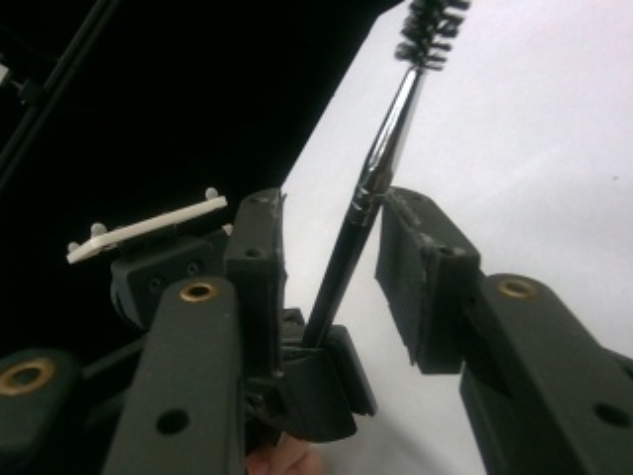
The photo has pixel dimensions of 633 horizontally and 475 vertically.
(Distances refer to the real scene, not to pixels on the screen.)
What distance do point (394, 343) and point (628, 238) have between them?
0.128 m

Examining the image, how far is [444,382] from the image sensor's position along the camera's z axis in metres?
0.216

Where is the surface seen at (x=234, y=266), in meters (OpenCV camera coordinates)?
(-0.015, 0.005, 0.080)

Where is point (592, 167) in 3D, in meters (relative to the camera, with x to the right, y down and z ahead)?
(0.133, -0.034, 0.211)

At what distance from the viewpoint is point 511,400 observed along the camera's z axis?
0.205 ft

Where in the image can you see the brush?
(376, 179)

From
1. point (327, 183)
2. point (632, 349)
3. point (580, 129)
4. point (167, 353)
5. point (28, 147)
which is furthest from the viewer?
point (28, 147)

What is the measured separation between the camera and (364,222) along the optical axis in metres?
0.094

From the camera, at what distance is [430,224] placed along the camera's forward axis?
0.088 m

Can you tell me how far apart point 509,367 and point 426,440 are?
16.9 cm

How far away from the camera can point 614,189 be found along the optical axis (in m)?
0.196

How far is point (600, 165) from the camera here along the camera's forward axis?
20.8 cm

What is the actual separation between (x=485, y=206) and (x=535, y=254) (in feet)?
0.163

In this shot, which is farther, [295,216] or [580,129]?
[295,216]

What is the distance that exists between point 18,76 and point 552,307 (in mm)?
1108

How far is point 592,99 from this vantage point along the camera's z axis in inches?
9.07

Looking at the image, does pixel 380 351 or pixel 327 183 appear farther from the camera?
pixel 327 183

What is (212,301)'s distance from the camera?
0.242 ft
